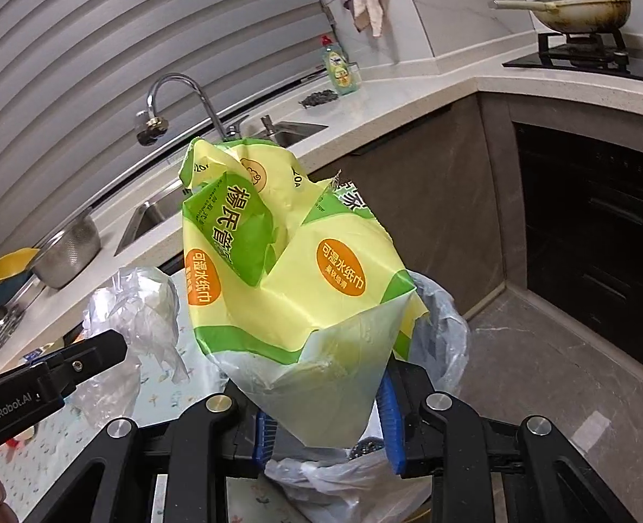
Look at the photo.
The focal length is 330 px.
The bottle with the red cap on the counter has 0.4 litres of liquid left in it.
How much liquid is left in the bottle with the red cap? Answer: It has 0.4 litres of liquid left.
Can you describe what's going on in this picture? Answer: A black gripper with blue pads is holding up a crumpled yellow, green and white plastic package in a kitchen. Below it is a bin lined with a clear plastic bag, and behind it are a pale countertop with a sink, dark cabinets and a stove.
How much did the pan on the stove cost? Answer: The photo doesn't show what the pan cost, so I can't tell.
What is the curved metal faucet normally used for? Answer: Running water into the sink.
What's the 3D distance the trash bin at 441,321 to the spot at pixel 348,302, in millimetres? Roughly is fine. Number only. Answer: 224
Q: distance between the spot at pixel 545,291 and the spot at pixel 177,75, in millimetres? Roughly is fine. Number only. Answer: 1306
